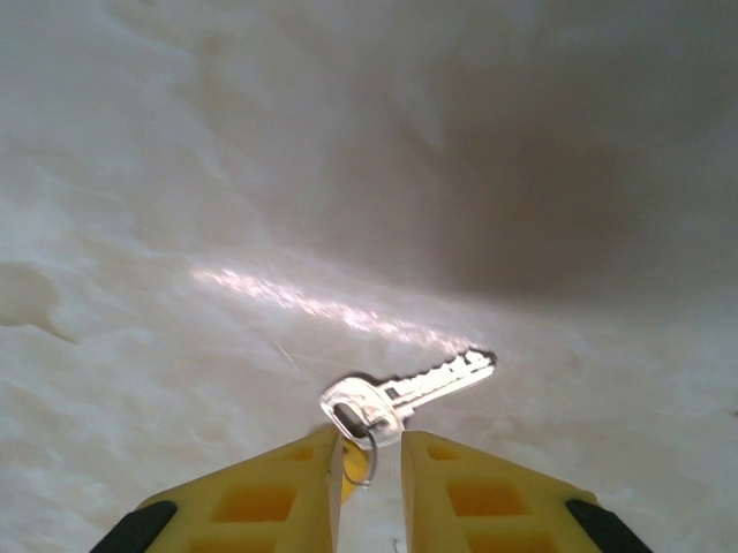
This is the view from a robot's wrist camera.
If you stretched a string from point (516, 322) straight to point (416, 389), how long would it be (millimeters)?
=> 35mm
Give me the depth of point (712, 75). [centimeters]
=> 8.2cm
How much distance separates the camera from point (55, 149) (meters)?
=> 0.119m
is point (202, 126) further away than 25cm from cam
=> no
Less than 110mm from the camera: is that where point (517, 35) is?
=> yes
